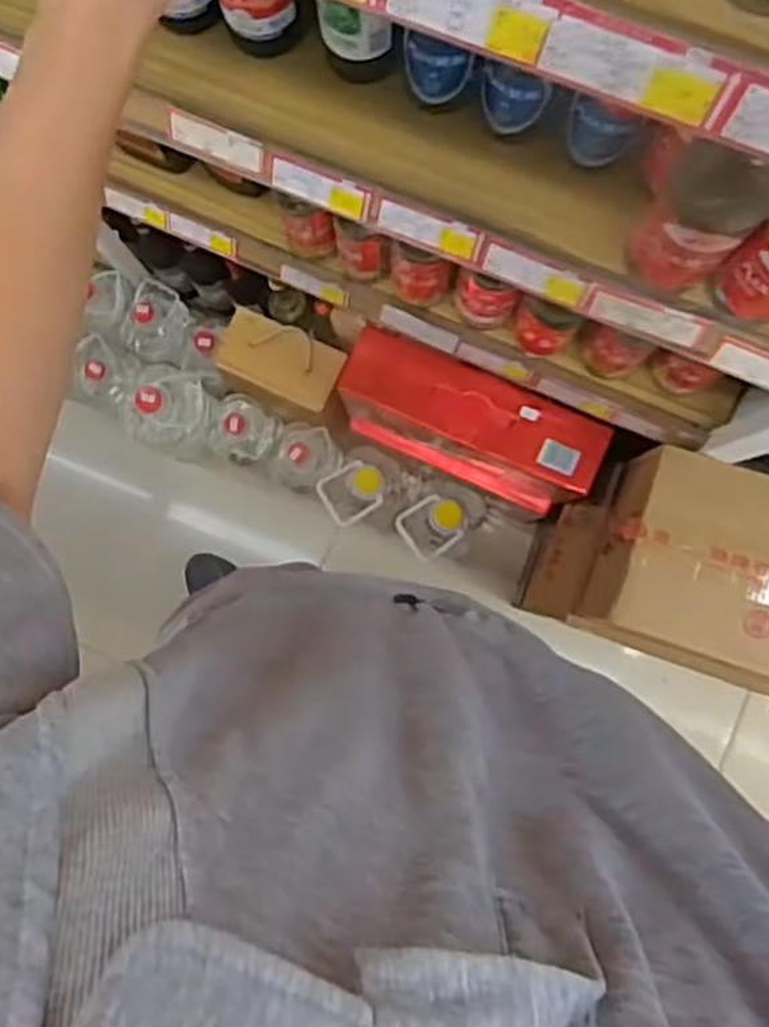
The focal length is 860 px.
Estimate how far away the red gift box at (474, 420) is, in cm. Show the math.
Endpoints: (341, 369), (596, 479)
Actual size ≈ 39.8 cm
Apparent size = sqrt((596 - 341)^2 + (479 - 369)^2) = 278 px
Depth = focal length * actual size / apparent size = 860 * 39.8 / 278 = 123.1 cm
